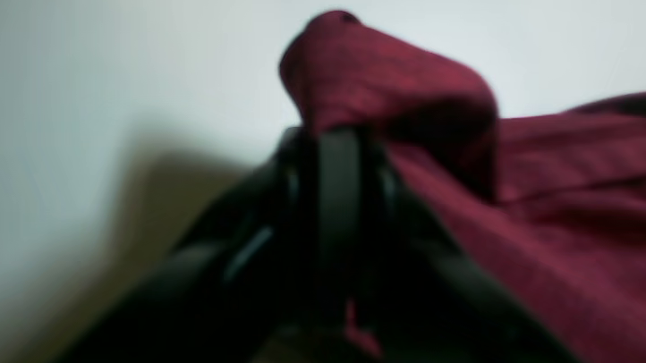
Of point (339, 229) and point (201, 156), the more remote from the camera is point (201, 156).
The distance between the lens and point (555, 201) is 18.1 cm.
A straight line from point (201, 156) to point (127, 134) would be 2.1 cm long.
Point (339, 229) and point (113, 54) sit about 9.0 cm from each other.
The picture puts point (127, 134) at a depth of 13.6 cm.
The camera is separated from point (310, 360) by 13.5 cm.
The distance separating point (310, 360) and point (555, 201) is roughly 11.0 cm.
